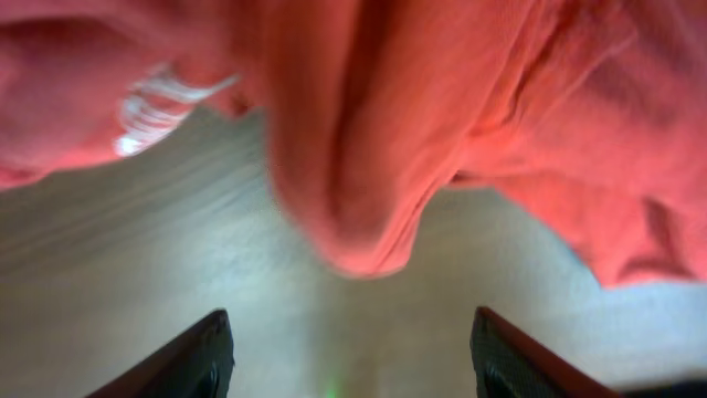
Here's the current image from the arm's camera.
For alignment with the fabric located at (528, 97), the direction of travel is right.
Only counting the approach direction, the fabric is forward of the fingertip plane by 42mm.
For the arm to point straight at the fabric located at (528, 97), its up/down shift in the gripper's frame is 52mm up.
